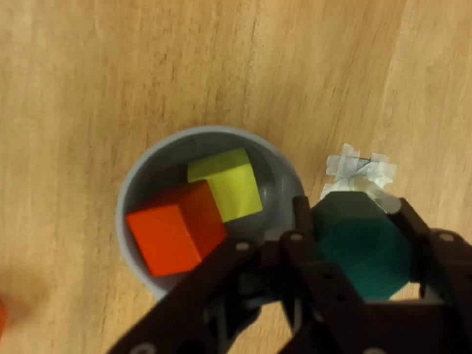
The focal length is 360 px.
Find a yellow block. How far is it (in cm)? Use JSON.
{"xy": [236, 191], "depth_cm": 18.7}
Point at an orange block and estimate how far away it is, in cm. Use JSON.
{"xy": [165, 240], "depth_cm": 15.0}
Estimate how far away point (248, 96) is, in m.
0.213
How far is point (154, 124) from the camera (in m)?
0.206
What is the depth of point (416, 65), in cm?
22.8
